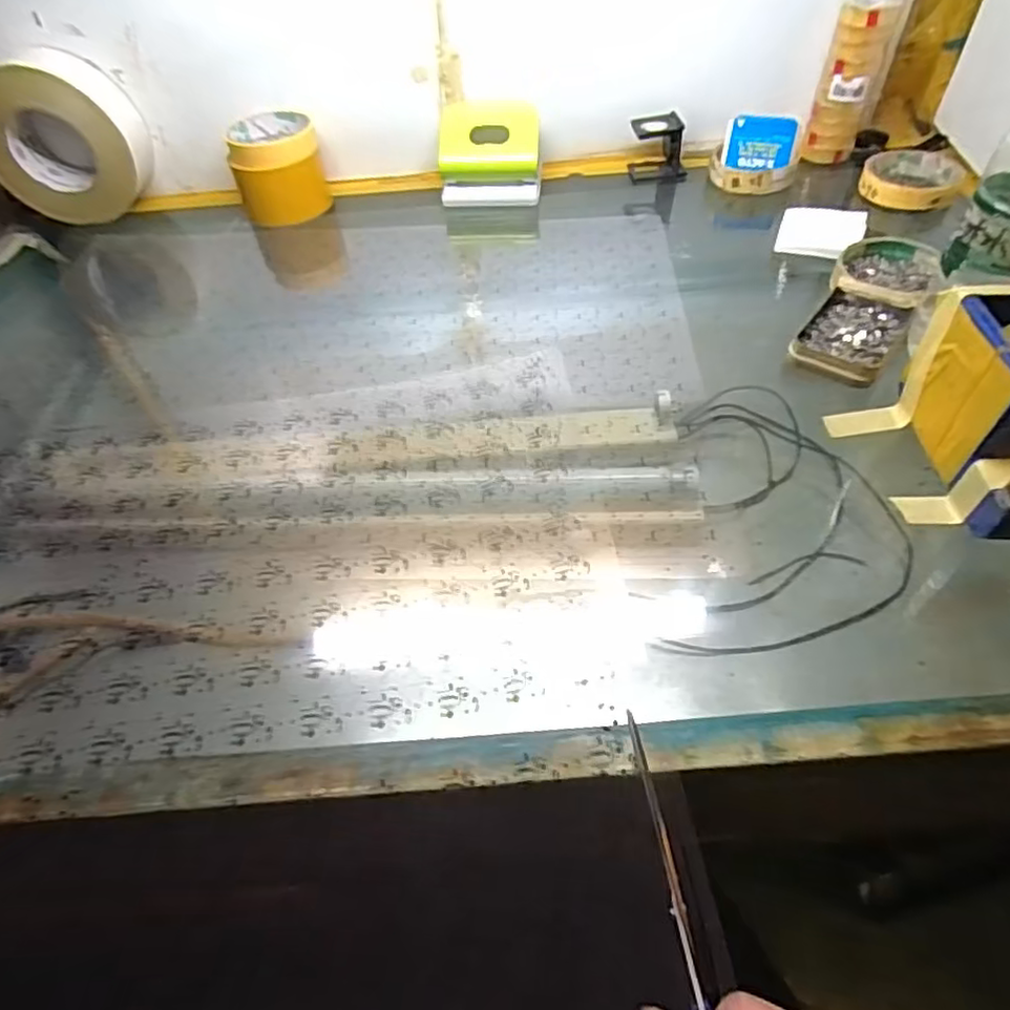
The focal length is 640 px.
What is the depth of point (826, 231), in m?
0.556
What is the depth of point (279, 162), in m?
0.600
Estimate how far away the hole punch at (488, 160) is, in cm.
63.6
